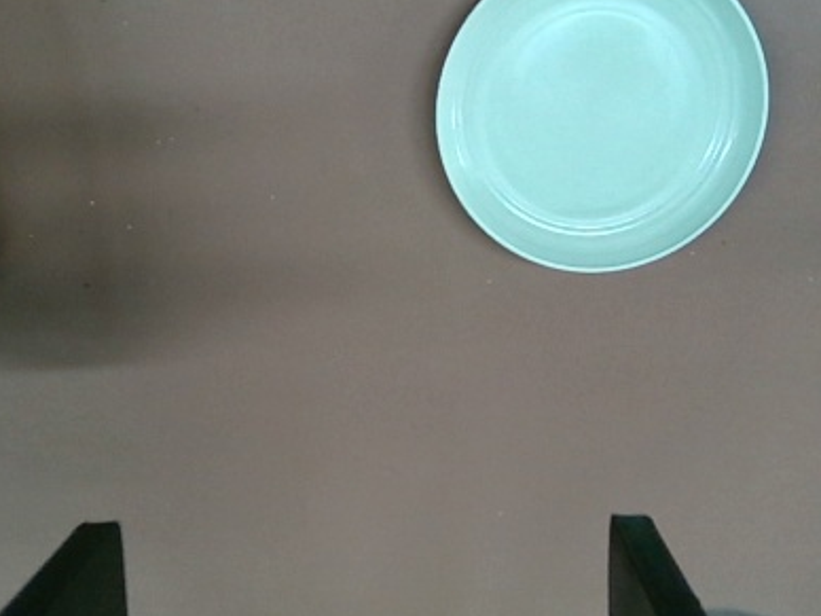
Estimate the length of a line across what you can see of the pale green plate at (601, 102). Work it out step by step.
Real size ≈ 19.8 cm
Edge pixels: (436, 106), (767, 106)
Size in pixels = 767 - 436 = 331 px
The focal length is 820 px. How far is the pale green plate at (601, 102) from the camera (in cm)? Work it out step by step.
Depth = focal length * real size / size in pixels = 820 * 19.8 / 331 = 49.1 cm
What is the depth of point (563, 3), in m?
0.481
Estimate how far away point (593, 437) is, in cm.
58.0
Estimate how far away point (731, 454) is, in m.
0.586
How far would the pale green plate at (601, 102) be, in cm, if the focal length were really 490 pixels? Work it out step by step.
Depth = focal length * real size / size in pixels = 490 * 19.8 / 331 = 29.3 cm
